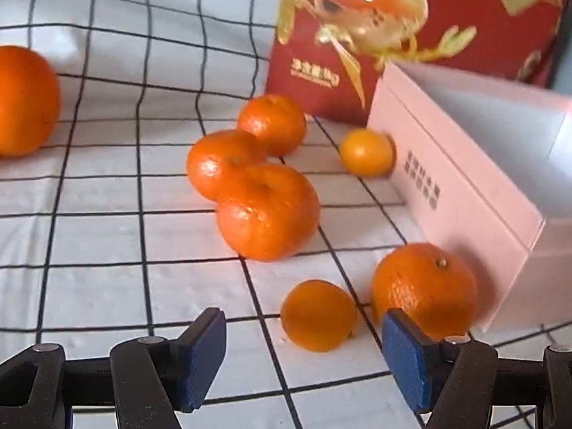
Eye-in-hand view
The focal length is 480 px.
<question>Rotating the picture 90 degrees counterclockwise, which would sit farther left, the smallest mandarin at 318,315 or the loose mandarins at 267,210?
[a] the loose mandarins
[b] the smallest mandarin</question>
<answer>a</answer>
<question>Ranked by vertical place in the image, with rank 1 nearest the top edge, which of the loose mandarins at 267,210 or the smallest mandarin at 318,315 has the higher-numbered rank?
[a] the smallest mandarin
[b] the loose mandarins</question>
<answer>a</answer>
